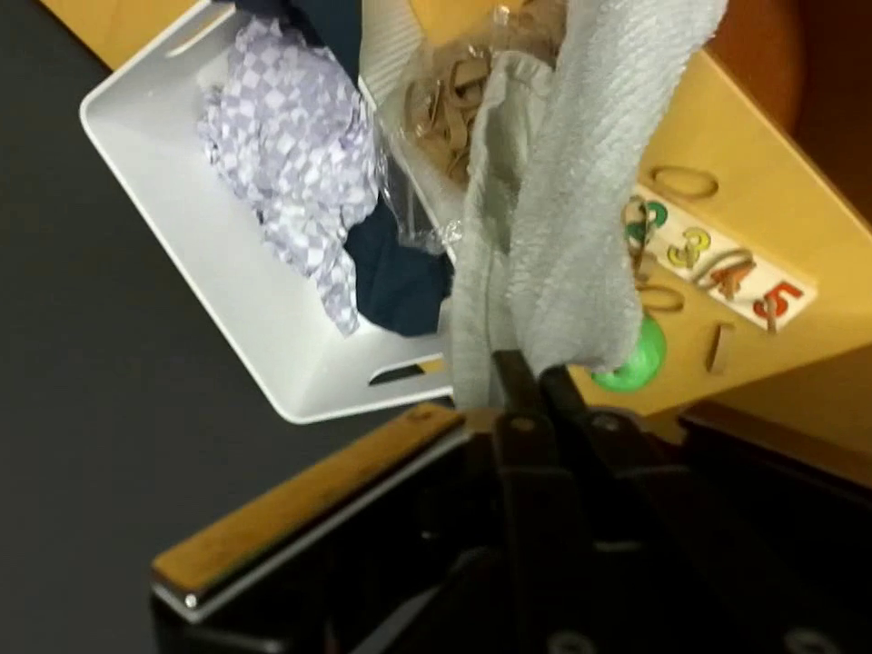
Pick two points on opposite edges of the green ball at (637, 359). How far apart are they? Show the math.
Actual span ≈ 7.6 cm
Edge pixels: (610, 390), (662, 332)
Span in pixels = √((662 - 610)² + (390 - 332)²) = 78 px
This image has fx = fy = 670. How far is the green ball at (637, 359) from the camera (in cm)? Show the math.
Depth = focal length · actual span / span in pixels = 670 · 7.6 / 78 = 65.3 cm
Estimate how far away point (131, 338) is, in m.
0.67
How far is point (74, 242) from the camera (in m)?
0.67
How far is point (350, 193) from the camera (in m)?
0.55
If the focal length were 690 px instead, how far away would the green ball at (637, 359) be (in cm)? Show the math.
Depth = focal length · actual span / span in pixels = 690 · 7.6 / 78 = 67.2 cm
